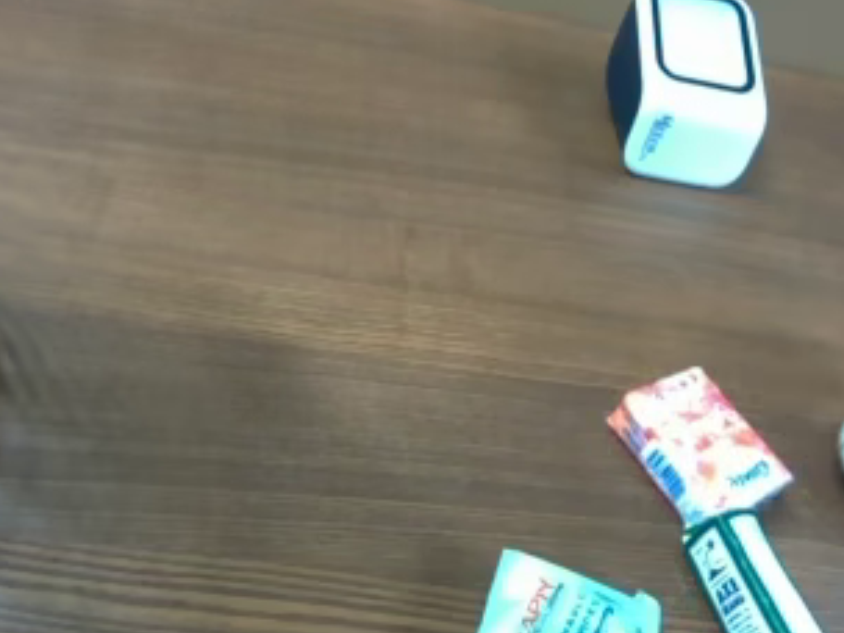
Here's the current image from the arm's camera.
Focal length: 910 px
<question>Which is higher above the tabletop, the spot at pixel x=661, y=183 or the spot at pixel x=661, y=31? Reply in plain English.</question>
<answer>The one that's higher is the spot at pixel x=661, y=31.</answer>
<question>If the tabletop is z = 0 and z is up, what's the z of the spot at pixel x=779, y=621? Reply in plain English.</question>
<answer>Relative to the tabletop, the height of the spot at pixel x=779, y=621 is 3.1 centimetres.</answer>
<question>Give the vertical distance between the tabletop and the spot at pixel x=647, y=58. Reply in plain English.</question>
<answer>Relative to the tabletop, the height of the spot at pixel x=647, y=58 is 6.5 centimetres.</answer>
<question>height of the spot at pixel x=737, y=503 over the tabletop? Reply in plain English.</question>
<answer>Relative to the tabletop, the height of the spot at pixel x=737, y=503 is 2.8 centimetres.</answer>
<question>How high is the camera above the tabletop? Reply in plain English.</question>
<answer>The lens's height over the tabletop is 34.5 centimetres.</answer>
